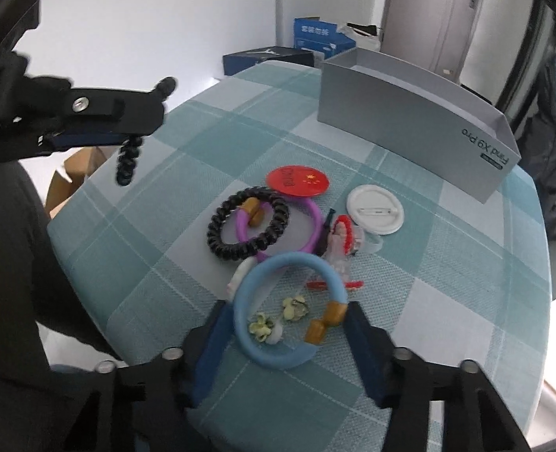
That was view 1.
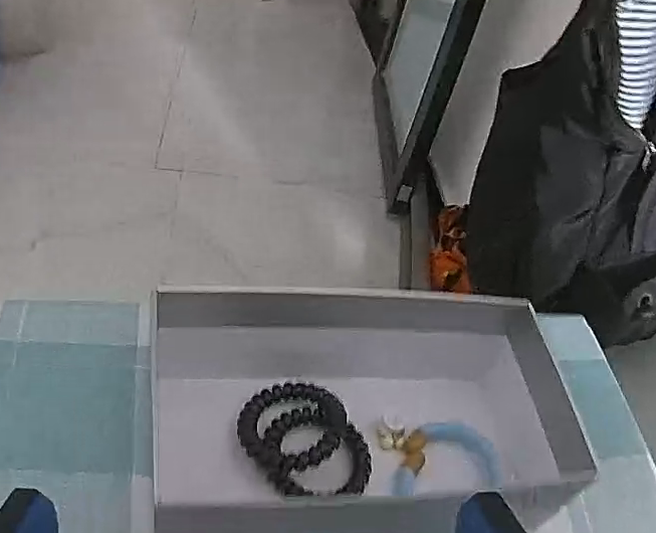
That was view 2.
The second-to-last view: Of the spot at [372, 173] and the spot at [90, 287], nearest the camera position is the spot at [90, 287].
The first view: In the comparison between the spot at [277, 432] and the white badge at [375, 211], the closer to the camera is the spot at [277, 432].
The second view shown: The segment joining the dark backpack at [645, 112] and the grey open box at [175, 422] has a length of 41.7 cm.
